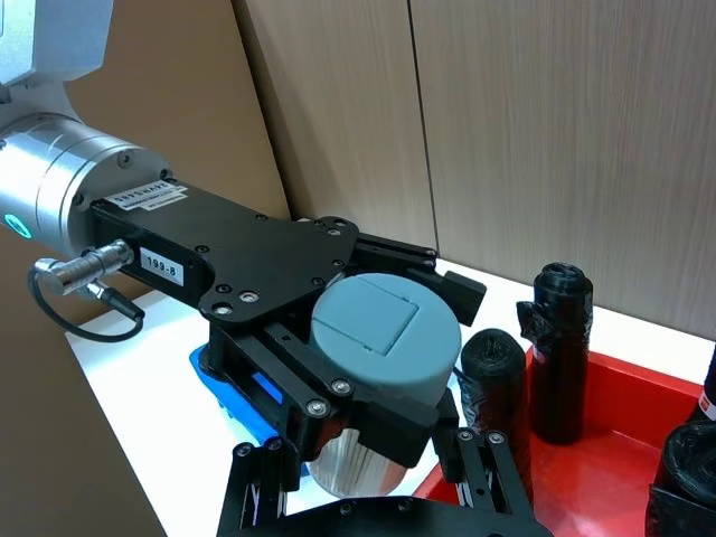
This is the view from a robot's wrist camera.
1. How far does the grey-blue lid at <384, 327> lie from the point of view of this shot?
~14 cm
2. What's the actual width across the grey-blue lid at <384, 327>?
~5 cm
